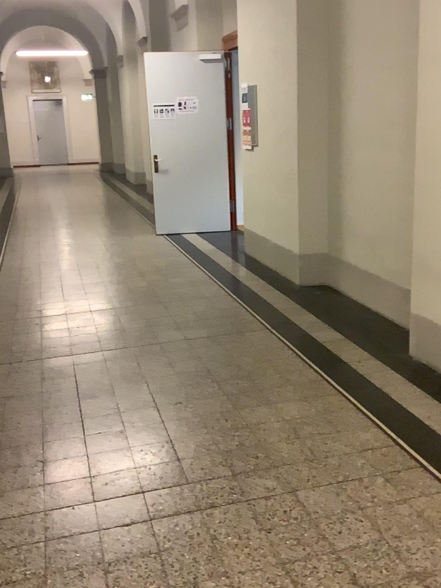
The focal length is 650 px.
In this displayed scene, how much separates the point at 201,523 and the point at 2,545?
0.75 meters

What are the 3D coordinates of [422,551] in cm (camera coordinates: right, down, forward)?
(72, 91, 236)

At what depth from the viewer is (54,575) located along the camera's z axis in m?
2.30

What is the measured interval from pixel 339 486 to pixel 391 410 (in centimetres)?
79

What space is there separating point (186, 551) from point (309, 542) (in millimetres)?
449

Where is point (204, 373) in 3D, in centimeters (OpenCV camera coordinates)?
(-10, 48, 400)

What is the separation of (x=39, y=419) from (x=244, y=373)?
1.23 metres

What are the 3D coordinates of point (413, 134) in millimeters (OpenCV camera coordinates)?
(1243, -1030, 4141)

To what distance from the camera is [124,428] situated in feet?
11.0

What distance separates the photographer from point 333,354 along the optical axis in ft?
13.8

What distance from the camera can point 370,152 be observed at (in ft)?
16.1

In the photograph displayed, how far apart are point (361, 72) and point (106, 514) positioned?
3.69 meters

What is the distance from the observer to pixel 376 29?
4.55 m

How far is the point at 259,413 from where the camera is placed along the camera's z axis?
3.45m

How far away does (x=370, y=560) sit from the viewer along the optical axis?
2.32m

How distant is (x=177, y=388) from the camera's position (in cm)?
379

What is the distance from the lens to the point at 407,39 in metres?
4.27
